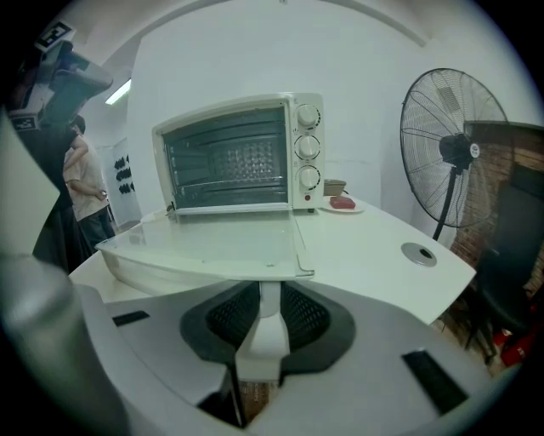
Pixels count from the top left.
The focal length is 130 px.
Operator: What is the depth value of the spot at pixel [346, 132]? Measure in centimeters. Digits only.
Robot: 49.4
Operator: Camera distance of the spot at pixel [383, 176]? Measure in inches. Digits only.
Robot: 22.2
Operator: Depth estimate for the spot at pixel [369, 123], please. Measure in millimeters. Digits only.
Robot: 465
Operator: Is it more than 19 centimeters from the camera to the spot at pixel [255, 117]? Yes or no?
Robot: yes
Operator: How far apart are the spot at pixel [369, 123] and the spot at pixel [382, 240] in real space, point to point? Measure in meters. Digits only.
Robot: 0.663
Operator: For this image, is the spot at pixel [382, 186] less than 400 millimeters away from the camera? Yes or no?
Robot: no
